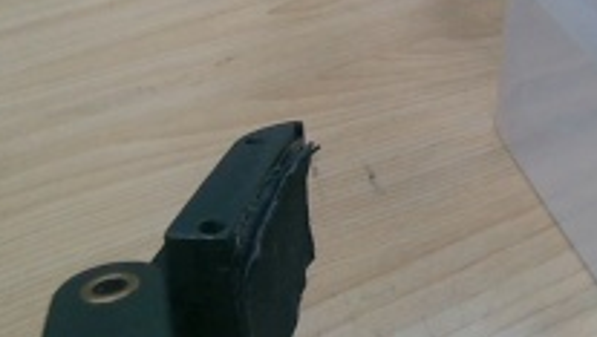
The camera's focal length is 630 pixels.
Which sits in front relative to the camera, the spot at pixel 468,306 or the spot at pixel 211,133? the spot at pixel 468,306
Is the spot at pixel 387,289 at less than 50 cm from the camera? yes
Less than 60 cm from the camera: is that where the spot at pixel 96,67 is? yes
